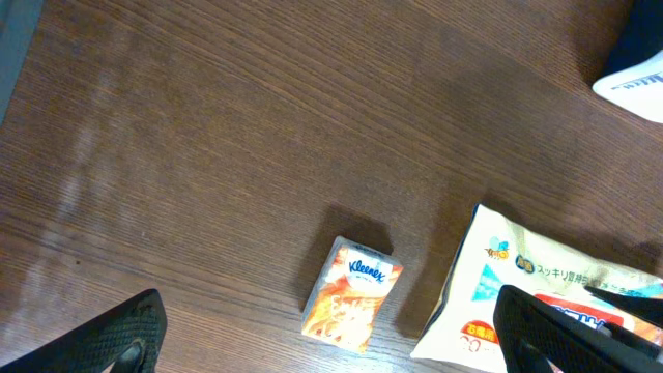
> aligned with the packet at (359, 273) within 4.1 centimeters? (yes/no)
No.
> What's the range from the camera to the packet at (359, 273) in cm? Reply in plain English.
The camera's distance to the packet at (359, 273) comes out to 23.9 centimeters.
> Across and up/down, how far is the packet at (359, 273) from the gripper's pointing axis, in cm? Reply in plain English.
Aligning the claw with the packet at (359, 273) in the gripper's own frame takes 1.9 centimeters to the right and 8.8 centimeters down.
